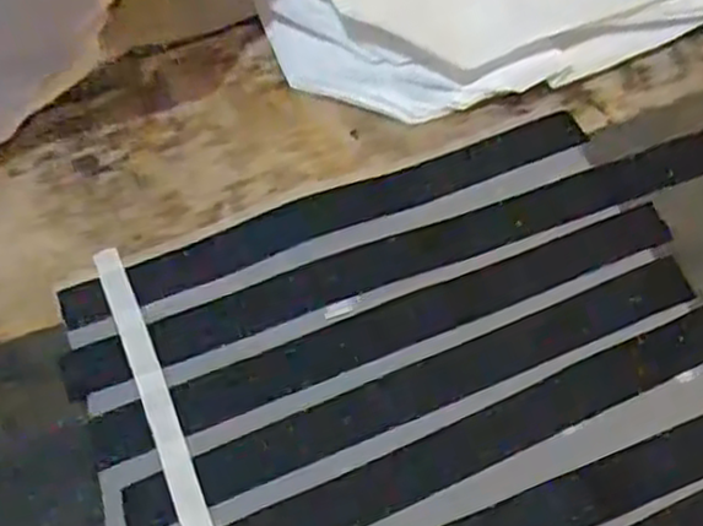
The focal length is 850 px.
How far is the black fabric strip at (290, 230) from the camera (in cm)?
43.4
